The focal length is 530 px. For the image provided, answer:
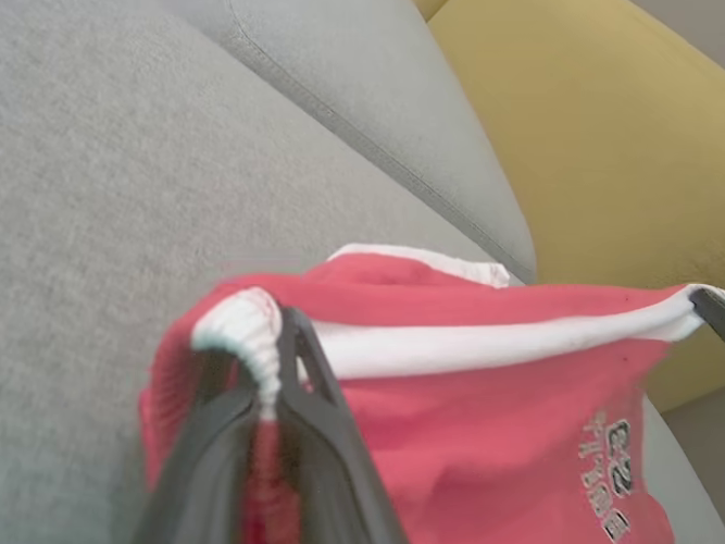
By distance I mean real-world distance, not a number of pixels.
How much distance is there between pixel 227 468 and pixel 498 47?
1.31 m

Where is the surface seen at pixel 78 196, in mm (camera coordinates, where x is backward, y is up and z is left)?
(-149, 23, 85)

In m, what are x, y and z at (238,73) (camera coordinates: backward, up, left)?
(-0.311, 0.118, 0.073)

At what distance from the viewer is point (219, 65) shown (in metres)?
0.29

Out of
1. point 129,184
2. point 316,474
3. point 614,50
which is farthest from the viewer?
point 614,50

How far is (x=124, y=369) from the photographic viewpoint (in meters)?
0.13

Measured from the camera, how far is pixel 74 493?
0.346 feet

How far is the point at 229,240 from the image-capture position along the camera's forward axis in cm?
19.1

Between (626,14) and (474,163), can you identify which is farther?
(626,14)

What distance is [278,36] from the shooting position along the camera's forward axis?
518 mm

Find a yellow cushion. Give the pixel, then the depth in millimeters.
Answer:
(634, 139), 856 millimeters

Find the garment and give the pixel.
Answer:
[492, 453]

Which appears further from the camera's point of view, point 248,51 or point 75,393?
point 248,51

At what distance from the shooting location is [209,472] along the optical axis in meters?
0.06

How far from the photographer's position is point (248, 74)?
0.33 m

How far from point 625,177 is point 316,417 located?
33.66 inches

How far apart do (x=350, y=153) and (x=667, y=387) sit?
71.5cm

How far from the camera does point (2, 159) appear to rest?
0.445 ft

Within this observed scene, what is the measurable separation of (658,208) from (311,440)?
80.9cm
